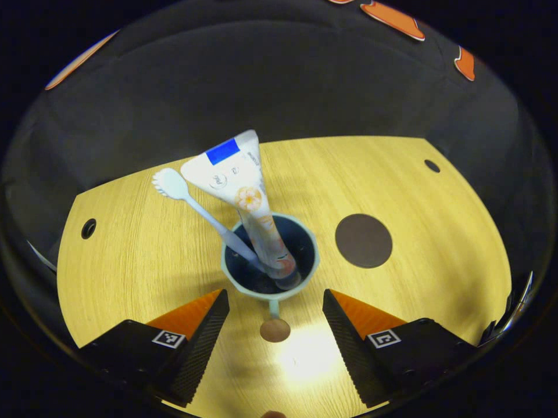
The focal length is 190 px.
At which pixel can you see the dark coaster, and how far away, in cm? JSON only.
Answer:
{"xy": [363, 240], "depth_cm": 23.5}

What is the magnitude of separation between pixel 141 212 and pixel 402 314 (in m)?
0.43

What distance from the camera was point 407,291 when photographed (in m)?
0.19

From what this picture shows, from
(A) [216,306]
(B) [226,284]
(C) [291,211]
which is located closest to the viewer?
(A) [216,306]

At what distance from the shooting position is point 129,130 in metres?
0.21

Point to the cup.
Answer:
(241, 271)

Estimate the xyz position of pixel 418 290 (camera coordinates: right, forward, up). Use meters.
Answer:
(0.203, 0.185, -0.131)

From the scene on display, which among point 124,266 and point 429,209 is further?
point 429,209

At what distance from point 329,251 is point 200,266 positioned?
16.5cm

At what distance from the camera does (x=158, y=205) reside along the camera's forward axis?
0.25m

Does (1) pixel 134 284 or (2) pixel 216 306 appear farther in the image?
(1) pixel 134 284

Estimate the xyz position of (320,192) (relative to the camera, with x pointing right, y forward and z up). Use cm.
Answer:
(6.4, 27.8, 2.9)

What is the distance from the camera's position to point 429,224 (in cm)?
24.6

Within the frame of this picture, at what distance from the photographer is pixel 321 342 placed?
0.16 m

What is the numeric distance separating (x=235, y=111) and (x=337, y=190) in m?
0.22

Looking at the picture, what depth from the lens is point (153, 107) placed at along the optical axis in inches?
7.51

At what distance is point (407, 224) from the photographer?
0.813 ft

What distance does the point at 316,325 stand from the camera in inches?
6.73

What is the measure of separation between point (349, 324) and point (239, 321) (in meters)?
0.14
